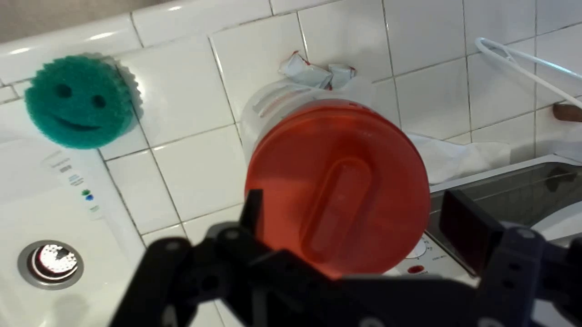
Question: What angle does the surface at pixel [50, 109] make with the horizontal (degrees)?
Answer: 9

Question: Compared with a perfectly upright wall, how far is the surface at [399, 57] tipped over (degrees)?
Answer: 90

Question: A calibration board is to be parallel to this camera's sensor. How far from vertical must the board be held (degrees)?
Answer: 69

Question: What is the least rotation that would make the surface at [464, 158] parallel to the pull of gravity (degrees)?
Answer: 75

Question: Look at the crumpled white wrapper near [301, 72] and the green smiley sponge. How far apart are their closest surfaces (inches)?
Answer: 6.9

